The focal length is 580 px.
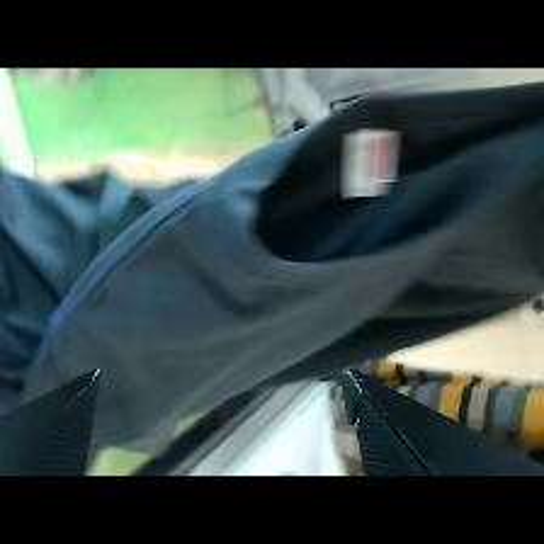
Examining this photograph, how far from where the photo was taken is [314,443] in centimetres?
91.2

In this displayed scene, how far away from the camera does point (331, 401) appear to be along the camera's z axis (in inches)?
38.80

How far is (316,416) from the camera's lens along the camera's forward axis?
93.5 centimetres

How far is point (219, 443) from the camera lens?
0.706 m

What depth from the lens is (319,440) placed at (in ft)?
3.044

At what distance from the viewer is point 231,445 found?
72.3 centimetres

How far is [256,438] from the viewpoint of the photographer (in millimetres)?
772

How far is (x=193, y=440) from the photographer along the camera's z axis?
2.188 feet
